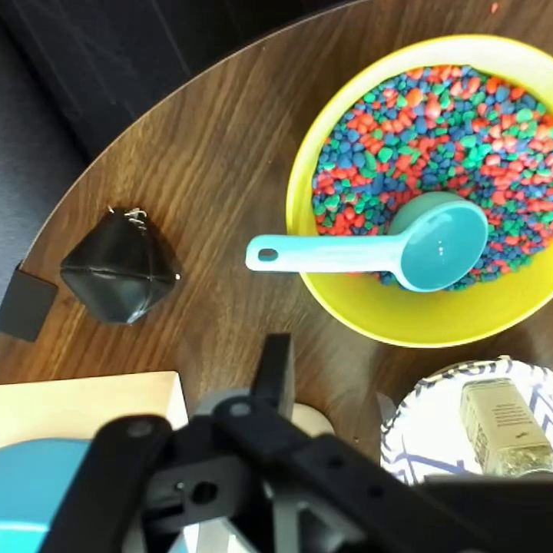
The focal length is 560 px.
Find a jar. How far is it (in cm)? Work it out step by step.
Position in the image: (498, 423)
Edges: (472, 447), (533, 416)
Span in the image = √((533 − 472)² + (447 − 416)²) = 68 px
Real span ≈ 4.8 cm
Distance from the camera = focal length × real span ÷ span in the image = 560 × 4.8 ÷ 68 = 39.5 cm
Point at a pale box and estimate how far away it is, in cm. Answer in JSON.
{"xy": [77, 403], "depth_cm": 38.1}
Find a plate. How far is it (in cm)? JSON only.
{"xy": [422, 442], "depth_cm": 46.5}
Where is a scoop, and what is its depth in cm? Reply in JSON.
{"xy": [440, 243], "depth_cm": 33.1}
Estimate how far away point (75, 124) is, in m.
1.350
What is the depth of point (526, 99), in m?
0.297
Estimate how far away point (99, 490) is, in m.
0.090
